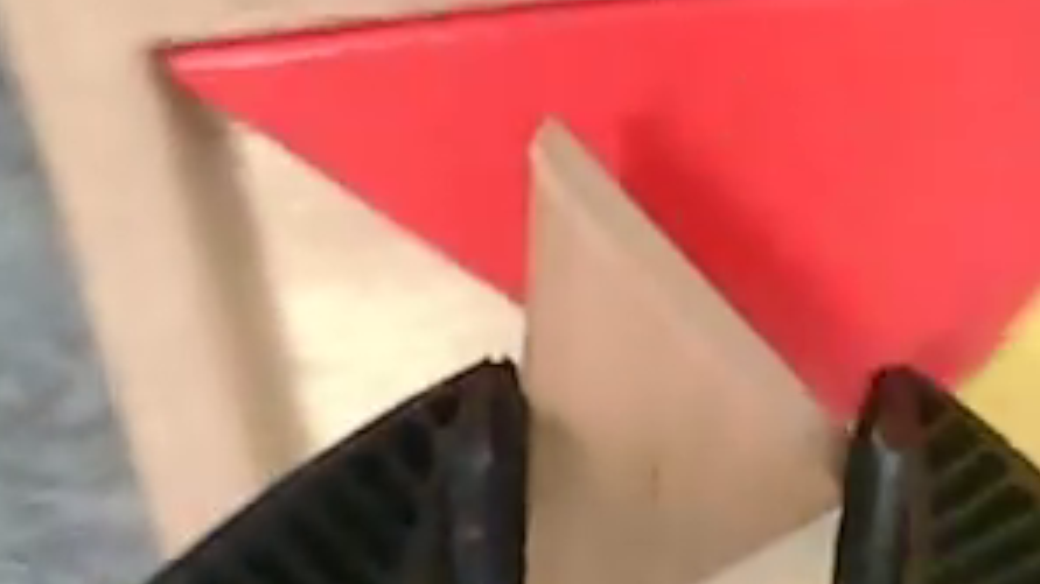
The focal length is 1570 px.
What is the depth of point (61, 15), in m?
0.12
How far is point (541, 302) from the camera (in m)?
0.12
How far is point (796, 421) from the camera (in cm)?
11.7
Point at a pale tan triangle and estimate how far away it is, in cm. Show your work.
Pixel: (740, 445)
Edge pixels: (529, 405), (827, 417)
Span in the image = √((827 - 529)² + (417 - 405)²) = 298 px
True span ≈ 2.4 cm
Distance = focal length × true span / span in the image = 1570 × 2.4 / 298 = 12.6 cm
